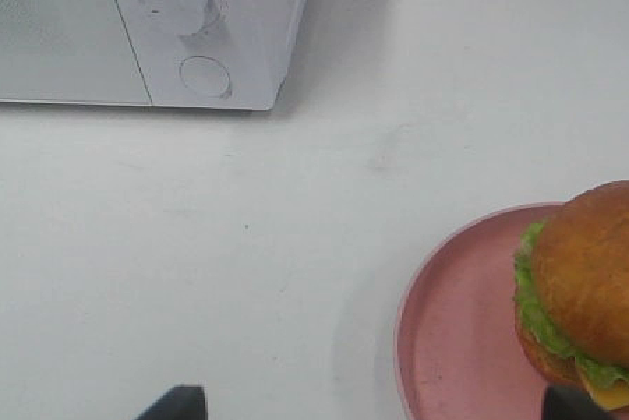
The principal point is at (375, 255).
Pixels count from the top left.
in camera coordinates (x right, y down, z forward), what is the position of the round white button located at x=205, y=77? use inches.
-4.8, -4.9, 19.7

